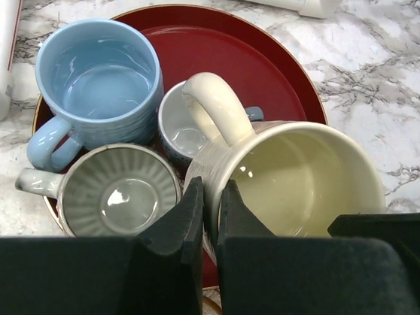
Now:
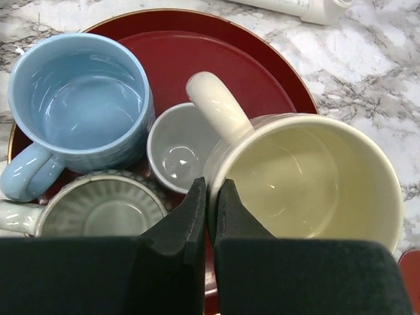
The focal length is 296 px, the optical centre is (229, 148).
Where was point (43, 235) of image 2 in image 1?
[65, 197]
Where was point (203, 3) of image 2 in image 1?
[207, 1]
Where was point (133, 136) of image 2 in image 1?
[145, 109]
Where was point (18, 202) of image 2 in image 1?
[42, 170]
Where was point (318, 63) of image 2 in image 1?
[317, 53]
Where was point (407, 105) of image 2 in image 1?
[406, 92]
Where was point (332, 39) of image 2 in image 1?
[329, 31]
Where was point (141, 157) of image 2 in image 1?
[153, 137]
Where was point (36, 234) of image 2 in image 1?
[59, 198]
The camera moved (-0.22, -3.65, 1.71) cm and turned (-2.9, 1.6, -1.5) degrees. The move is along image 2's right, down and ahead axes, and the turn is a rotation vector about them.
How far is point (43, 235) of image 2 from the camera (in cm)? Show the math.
Match in image 1: (65, 197)
Lens distortion: small
Without the rotation = (65, 197) rotated by (2.9, -1.6, 1.5) degrees = (54, 178)
Parallax in y = 178 - 235 = -57 px
Pixels from centre = 178 - 148 = 30 px
Depth = (focal length * move down - pixels from centre * move ahead) / parallax = (296 * (-3.65) - 30 * 1.71) / (-57) = (-1080.4 - 51.3) / (-57) = -1131.7 / (-57) = 19.9 cm
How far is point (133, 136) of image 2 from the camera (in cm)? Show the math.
Match in image 1: (145, 109)
Lens distortion: small
Without the rotation = (145, 109) rotated by (2.9, -1.6, 1.5) degrees = (137, 91)
Parallax in y = 91 - 136 = -45 px
Pixels from centre = 91 - 148 = -57 px
Depth = (focal length * move down - pixels from centre * move ahead) / parallax = (296 * (-3.65) - (-57) * 1.71) / (-45) = (-1080.4 - (-97.47)) / (-45) = -982.93 / (-45) = 21.8 cm
